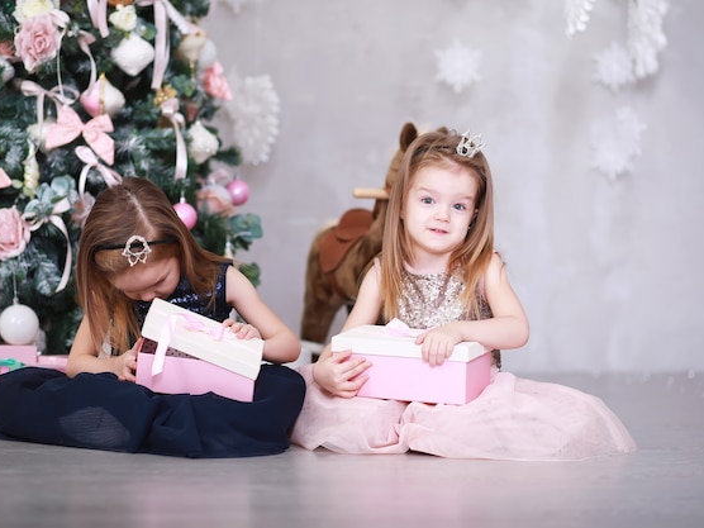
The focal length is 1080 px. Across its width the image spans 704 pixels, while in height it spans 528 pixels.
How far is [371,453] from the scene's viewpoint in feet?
7.69

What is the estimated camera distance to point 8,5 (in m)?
3.14

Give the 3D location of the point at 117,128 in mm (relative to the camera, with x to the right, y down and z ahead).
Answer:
(-724, -418, 3308)

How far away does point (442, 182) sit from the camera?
2.63m

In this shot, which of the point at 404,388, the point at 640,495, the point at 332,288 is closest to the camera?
the point at 640,495

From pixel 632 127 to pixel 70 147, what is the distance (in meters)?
2.48

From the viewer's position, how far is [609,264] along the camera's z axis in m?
4.69

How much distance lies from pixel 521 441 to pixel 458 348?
24cm

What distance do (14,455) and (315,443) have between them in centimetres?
64

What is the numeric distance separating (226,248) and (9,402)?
1.14 metres

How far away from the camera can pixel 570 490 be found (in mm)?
1932

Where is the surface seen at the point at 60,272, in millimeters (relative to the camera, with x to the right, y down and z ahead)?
(-889, 27, 3265)

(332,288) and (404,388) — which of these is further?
(332,288)

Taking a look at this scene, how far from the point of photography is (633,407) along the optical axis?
3329 millimetres

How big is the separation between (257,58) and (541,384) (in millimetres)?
2443

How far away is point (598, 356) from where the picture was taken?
470 cm

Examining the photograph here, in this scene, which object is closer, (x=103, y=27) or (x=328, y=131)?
(x=103, y=27)

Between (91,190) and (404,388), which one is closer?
(404,388)

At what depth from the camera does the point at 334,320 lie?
4605 mm

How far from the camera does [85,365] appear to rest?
2.53 m

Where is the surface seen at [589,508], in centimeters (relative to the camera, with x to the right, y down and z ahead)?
(39, 41, 179)

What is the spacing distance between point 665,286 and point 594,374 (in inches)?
21.6

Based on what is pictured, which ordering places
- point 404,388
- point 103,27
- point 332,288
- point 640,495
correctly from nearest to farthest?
point 640,495
point 404,388
point 103,27
point 332,288
